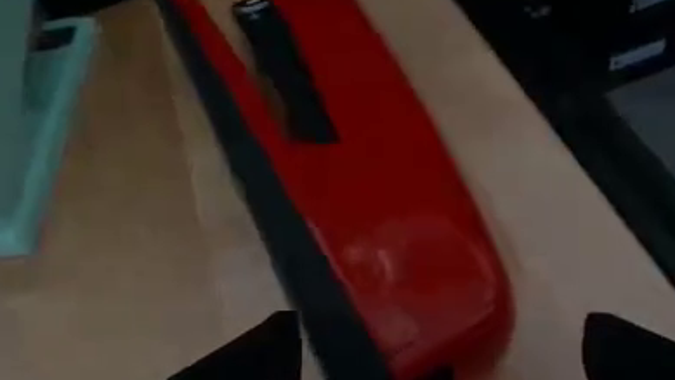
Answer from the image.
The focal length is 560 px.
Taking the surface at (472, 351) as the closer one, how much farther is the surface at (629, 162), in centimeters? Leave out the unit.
3.8

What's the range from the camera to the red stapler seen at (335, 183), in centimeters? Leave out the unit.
15.1

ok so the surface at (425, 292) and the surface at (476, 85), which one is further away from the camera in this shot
surface at (476, 85)

